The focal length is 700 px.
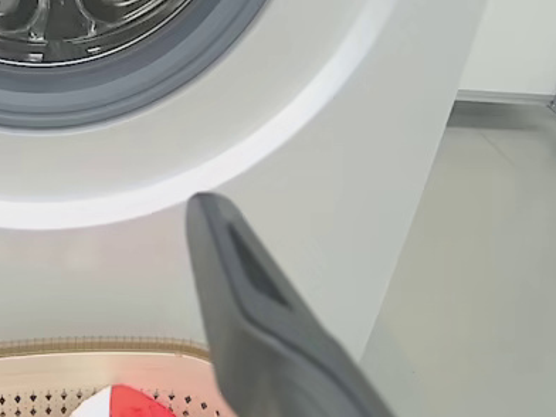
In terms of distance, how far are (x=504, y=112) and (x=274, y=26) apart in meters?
0.97

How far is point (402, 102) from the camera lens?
50.9cm

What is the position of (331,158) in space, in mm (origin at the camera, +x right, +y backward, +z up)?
(35, -522, 35)

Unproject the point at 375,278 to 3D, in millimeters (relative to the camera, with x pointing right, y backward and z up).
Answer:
(70, -607, -54)

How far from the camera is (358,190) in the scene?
0.55 m

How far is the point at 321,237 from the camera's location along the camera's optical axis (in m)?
0.57

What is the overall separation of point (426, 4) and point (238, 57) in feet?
0.39

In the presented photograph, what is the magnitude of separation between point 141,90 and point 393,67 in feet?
0.54

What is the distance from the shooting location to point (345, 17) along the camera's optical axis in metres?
0.47

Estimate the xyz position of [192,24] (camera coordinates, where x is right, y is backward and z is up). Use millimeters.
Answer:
(-52, -454, 118)

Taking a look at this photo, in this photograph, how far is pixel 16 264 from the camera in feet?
1.68

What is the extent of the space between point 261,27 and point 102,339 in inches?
10.03

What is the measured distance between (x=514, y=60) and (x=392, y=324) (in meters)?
0.58

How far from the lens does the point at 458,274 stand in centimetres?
94.4

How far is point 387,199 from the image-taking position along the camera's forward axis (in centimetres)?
56.0

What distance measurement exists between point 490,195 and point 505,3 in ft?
0.95

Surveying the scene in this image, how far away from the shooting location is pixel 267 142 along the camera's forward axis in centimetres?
50.4

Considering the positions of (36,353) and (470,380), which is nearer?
(36,353)

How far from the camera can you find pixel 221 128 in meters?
0.50
